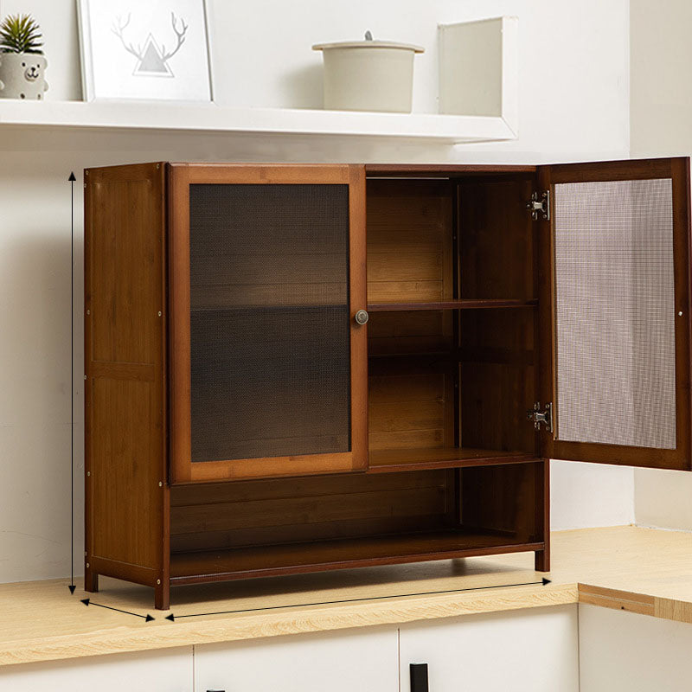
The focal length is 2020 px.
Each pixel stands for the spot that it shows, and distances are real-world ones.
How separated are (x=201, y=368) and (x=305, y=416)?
0.28m

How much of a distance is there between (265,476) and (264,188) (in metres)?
0.60

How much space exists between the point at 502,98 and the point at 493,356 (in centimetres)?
64

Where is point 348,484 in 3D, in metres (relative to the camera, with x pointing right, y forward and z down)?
(0.01, 5.16, 0.35)

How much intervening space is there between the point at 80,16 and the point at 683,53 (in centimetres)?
183

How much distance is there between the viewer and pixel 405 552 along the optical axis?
4.66m

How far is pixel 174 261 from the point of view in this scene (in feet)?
13.4

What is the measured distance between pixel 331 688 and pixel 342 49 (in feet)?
5.14

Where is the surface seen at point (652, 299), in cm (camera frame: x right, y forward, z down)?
(68, 451, -10)

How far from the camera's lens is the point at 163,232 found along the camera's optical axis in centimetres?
410

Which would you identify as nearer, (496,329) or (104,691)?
(104,691)

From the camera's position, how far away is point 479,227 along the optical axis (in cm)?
513

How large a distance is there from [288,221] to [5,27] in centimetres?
81

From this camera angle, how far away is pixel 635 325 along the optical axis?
4.56 meters

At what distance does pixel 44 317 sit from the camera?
4785mm

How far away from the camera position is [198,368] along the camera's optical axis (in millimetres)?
4165

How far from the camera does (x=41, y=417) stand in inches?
189

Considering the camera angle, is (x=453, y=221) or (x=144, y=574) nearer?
(x=144, y=574)

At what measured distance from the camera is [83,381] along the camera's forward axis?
4.85 meters

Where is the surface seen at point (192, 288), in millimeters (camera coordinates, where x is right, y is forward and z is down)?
(-315, 4148, -118)

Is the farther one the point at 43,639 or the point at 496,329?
the point at 496,329
